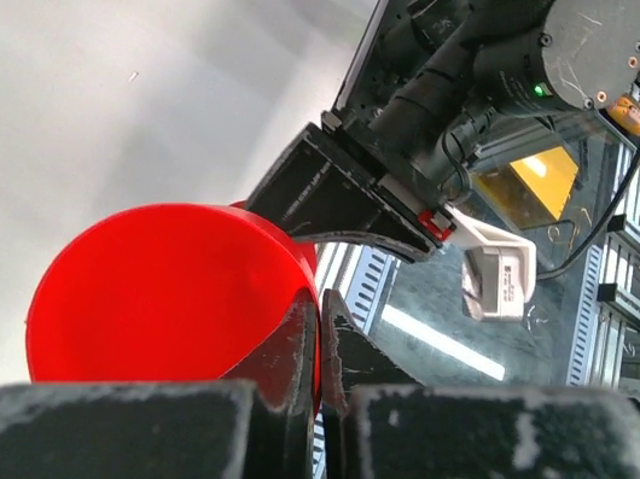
The z-distance from the camera to the bowl at (167, 295) is 0.15 metres.
The z-distance from the camera to pixel (393, 338) is 0.50 metres.
By my estimate, pixel (464, 87) is 0.26 metres from the camera.
Pixel (327, 343) and the bowl at (167, 295) sit about 0.07 metres from each other.
Pixel (393, 338) and pixel (115, 6) are 0.41 metres apart.
Along the camera's viewing axis, pixel (310, 372) is 0.09 metres out.
The distance from the camera to pixel (327, 343) is 0.10 metres.
Pixel (115, 6) lies at roughly 0.41 metres from the camera.
